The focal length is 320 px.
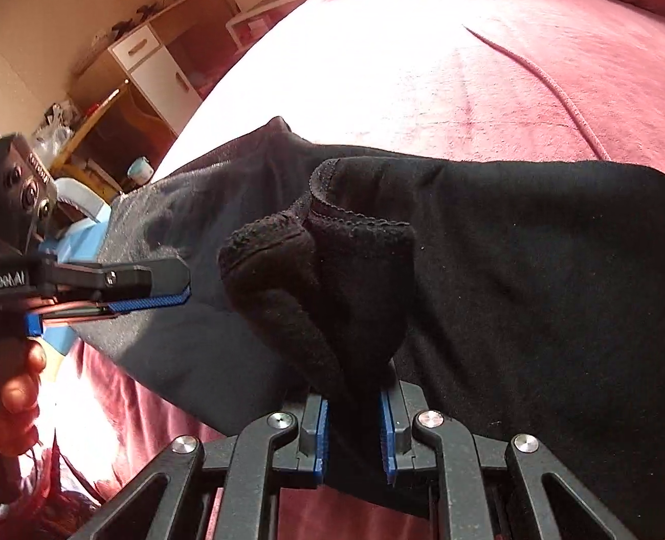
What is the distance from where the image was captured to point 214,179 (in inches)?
9.87

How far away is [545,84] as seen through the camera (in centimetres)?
24.6

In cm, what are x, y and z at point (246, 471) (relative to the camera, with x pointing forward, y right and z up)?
(6.1, -2.1, -4.6)

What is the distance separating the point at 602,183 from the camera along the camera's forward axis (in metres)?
0.14

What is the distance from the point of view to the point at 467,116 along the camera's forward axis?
25.3 centimetres

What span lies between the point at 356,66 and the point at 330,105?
0.346 ft

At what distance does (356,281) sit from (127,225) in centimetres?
31.1

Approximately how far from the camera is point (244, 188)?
9.23 inches

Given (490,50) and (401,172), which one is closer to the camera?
(401,172)

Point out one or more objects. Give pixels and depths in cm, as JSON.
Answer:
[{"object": "black fleece pants", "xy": [532, 277], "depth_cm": 14.2}]

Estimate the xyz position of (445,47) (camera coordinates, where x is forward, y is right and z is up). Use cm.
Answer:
(34.0, 15.2, 31.3)

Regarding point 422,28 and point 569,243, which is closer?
point 569,243

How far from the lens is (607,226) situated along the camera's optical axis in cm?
13.1

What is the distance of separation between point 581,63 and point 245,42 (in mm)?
1939

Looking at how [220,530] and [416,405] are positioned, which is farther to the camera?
[416,405]

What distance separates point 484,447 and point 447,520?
1.18 inches

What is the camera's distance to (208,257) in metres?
0.22

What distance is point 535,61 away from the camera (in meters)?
0.27
